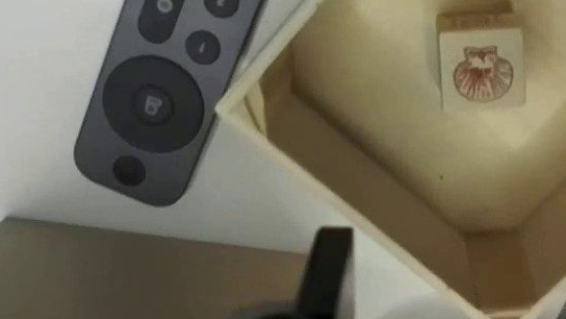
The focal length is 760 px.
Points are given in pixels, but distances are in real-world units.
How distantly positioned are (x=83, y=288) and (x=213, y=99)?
8.5cm

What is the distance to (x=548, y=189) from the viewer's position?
30.5 centimetres

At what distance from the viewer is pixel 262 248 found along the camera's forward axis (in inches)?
13.14

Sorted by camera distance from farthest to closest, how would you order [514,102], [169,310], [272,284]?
[272,284] → [169,310] → [514,102]

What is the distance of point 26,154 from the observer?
333mm

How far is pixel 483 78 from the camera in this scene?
0.264 meters

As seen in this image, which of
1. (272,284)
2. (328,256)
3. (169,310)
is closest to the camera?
(328,256)

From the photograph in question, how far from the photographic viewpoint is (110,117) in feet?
1.036

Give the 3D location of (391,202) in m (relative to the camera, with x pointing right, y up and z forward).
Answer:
(0.041, -0.016, 0.288)

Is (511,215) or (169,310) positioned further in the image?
(511,215)

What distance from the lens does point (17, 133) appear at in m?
0.330

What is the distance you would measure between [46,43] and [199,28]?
0.200ft

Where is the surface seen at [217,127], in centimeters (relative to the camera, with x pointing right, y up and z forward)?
(-2.5, 1.3, 31.7)

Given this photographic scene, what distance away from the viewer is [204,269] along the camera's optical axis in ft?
1.034

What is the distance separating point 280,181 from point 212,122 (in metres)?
0.037

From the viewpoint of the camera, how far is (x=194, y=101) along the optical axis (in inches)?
12.12

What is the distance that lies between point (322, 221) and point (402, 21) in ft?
0.300

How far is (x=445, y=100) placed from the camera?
0.270 meters

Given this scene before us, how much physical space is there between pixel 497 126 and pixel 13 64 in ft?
0.630

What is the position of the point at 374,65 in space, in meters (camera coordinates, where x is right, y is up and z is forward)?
(0.036, 0.037, 0.298)

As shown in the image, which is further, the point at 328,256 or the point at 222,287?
the point at 222,287

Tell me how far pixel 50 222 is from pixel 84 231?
0.016 m

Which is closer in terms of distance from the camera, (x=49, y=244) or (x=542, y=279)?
(x=542, y=279)
